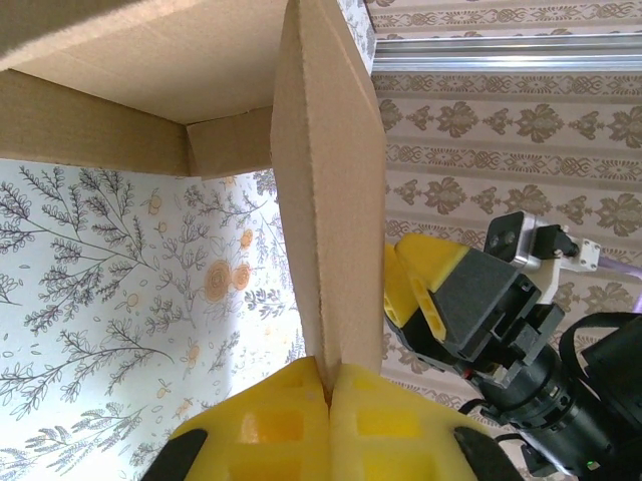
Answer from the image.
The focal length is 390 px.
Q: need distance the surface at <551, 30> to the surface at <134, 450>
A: ~782 millimetres
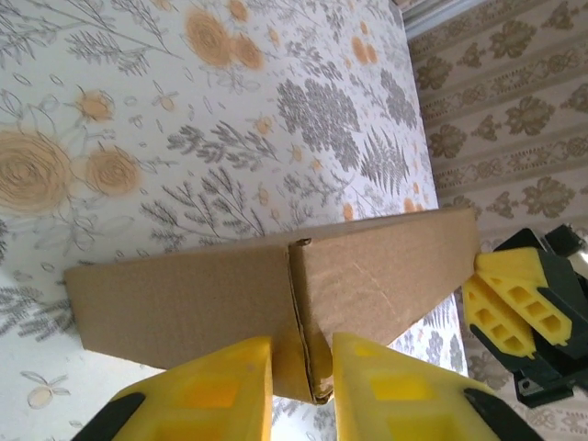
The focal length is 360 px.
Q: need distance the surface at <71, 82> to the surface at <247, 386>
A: ~201 millimetres
